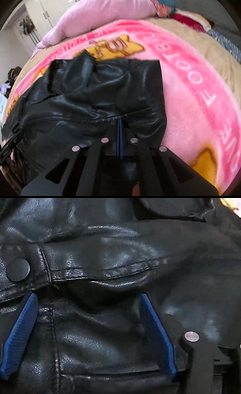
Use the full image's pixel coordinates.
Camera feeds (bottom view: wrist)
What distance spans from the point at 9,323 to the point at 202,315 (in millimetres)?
140

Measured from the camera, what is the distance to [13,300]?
0.104 metres

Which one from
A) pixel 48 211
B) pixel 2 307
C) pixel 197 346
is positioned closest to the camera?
pixel 197 346

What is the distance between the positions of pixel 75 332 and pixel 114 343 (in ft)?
0.082

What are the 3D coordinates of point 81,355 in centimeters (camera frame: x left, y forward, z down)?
(2.1, 11.4, 3.6)

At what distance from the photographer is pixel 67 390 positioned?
0.340 feet

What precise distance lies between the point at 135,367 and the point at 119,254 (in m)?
0.075

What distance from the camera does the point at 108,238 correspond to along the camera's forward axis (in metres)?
0.135

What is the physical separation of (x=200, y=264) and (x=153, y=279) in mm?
64

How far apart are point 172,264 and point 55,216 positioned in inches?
3.80

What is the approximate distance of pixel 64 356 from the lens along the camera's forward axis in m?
0.109

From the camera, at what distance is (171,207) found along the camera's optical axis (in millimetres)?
204

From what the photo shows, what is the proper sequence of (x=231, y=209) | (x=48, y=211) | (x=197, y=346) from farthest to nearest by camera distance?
(x=231, y=209) > (x=48, y=211) > (x=197, y=346)

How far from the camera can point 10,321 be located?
0.081 metres

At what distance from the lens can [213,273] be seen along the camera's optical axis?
178mm

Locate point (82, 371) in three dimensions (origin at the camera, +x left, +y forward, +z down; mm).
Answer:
(20, 111, 45)

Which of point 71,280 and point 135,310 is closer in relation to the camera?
point 71,280

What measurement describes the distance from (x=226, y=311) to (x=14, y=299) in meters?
0.172

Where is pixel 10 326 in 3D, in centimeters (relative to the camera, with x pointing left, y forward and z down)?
(4.8, 7.9, 1.6)

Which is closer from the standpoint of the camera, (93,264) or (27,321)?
(27,321)

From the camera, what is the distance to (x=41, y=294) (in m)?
0.111

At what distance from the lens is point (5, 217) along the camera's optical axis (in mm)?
114

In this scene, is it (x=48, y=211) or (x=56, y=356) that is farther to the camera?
(x=48, y=211)
